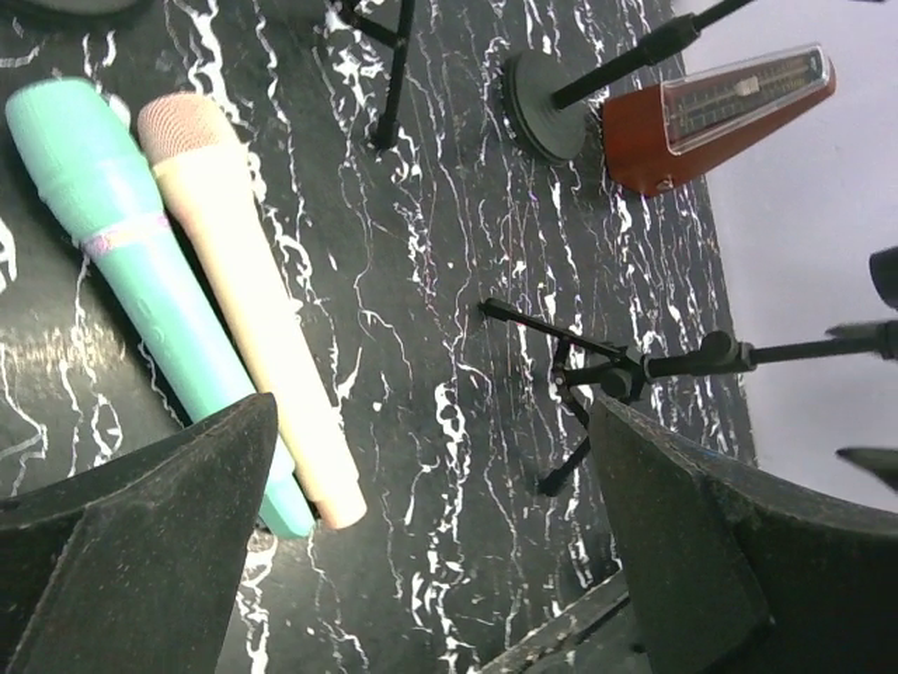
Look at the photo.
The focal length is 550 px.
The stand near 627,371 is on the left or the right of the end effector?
Right, no doubt.

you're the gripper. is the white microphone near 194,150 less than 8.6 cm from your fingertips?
no

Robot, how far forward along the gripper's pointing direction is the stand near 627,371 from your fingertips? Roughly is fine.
Approx. 0.16 m.

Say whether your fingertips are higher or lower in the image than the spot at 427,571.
The fingertips are higher in the image.

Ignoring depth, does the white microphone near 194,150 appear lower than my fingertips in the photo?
No.

